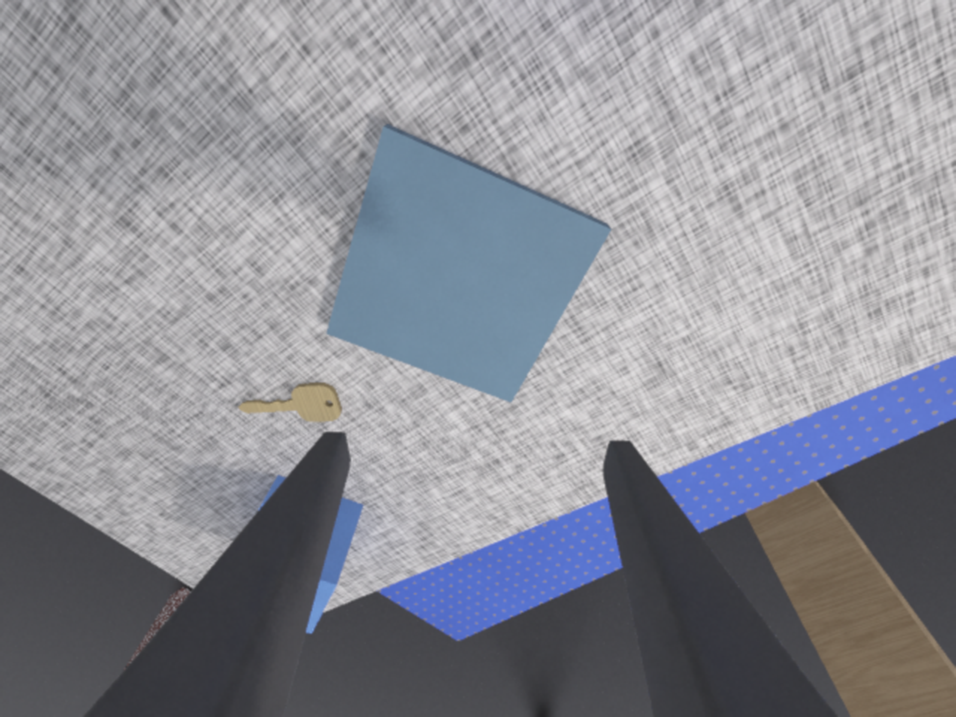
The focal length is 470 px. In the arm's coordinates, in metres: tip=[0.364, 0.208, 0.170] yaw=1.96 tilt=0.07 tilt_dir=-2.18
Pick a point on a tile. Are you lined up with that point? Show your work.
Tile: pixel (459, 266)
Spot straight below the gripper: (490, 297)
Error right in the picture ≈ -0.012 m
Error up in the picture ≈ 0.011 m
Picture right, in the arm's axes = (cos(yaw), sin(yaw)) = (cos(1.96), sin(1.96)) = (-0.379, 0.925)
Picture up, in the arm's axes = (-sin(yaw), cos(yaw)) = (-0.925, -0.379)
Move = error right × picture right + error up × picture up = -0.012 × (-0.379, 0.925) + 0.011 × (-0.925, -0.379) = (-0.006, -0.015) m
Goal = tip + move = (0.364, 0.208) + (-0.006, -0.015) = (0.358, 0.193) m
Length of the move = √((-0.006)² + (-0.015)²) = 0.016 m
Lined up (within 0.02 m)? 0.016 < 0.02, so yes
